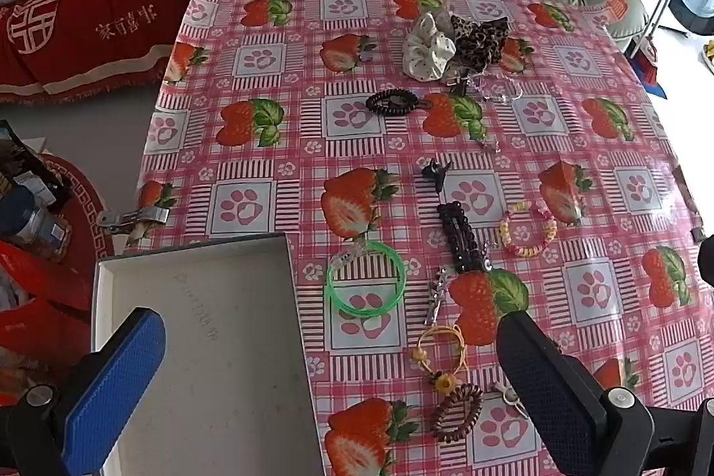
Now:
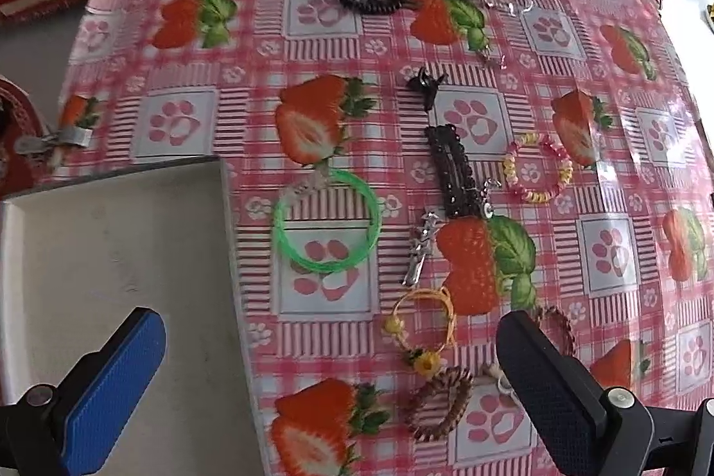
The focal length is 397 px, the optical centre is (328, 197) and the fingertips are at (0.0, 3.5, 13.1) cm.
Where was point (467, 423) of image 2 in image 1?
[480, 429]
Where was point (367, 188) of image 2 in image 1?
[395, 254]
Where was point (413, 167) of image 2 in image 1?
[429, 237]
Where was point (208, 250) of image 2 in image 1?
[278, 304]
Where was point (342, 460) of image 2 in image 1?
[381, 464]
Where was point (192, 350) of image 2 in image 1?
[263, 381]
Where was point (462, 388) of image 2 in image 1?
[474, 401]
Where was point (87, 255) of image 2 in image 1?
[172, 310]
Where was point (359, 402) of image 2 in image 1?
[394, 416]
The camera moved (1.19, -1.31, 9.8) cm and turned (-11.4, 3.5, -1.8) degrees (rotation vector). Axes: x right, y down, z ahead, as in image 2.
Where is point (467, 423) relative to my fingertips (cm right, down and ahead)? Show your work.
In image 1: (480, 429)
Lens distortion: too large to triangulate
Depth ≈ 24.9 cm
Right of the camera ≈ 10.3 cm
Down from the camera ≈ 16.8 cm
From the fingertips = (right, down, depth) − fingertips = (10.3, 16.8, 24.9) − (0.0, 3.5, 13.1) = (10.3, 13.3, 11.8) cm
Between the fingers? no
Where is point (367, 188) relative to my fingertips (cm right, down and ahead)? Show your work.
In image 1: (395, 254)
Lens distortion: too large to triangulate
Depth ≈ 29.6 cm
Right of the camera = (x − centre x) × depth ÷ focal length = (367 − 328) × 29.6 ÷ 397 = 2.9 cm
Down from the camera = (y − centre y) × depth ÷ focal length = (188 − 197) × 29.6 ÷ 397 = -0.7 cm
From the fingertips = (right, down, depth) − fingertips = (2.9, -0.7, 29.6) − (0.0, 3.5, 13.1) = (2.9, -4.2, 16.5) cm
Between the fingers? no
